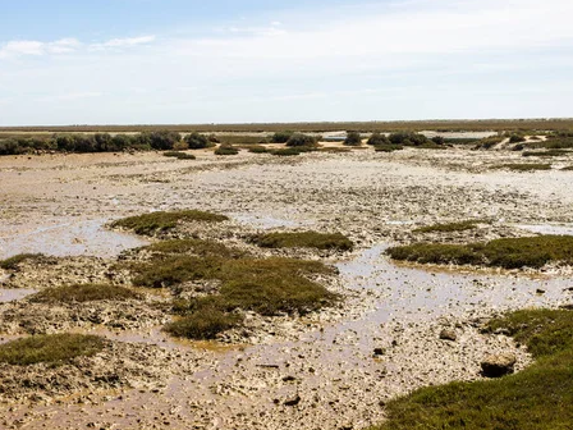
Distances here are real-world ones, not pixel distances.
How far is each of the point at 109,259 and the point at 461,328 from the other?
43.5ft

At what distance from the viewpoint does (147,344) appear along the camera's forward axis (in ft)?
47.1

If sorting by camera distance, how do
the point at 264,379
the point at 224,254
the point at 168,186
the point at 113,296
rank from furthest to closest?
the point at 168,186 → the point at 224,254 → the point at 113,296 → the point at 264,379

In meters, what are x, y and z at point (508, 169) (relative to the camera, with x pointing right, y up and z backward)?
(20.33, 4.16, -58.94)

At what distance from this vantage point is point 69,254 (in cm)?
2442

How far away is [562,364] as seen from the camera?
11.9 m

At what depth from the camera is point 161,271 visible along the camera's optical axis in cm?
2043

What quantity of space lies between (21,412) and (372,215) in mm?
24775

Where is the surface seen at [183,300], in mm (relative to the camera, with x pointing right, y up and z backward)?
(-2872, -2372, -17646)

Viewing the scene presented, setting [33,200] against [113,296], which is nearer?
[113,296]

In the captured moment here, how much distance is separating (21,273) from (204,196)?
22374mm

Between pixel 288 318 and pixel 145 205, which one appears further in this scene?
pixel 145 205

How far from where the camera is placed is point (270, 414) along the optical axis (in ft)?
36.3

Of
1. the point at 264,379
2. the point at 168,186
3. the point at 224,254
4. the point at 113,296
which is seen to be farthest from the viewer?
the point at 168,186

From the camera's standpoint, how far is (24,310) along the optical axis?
54.3 ft

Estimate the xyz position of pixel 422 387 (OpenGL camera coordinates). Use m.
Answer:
(2.56, -3.23, -12.00)

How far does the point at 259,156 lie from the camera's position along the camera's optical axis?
79043 mm

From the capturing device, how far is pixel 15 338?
48.4ft

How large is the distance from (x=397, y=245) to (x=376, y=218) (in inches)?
283

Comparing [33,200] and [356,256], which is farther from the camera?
[33,200]

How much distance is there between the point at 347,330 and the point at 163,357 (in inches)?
179

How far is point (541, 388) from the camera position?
1083 centimetres

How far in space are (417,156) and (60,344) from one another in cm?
6794
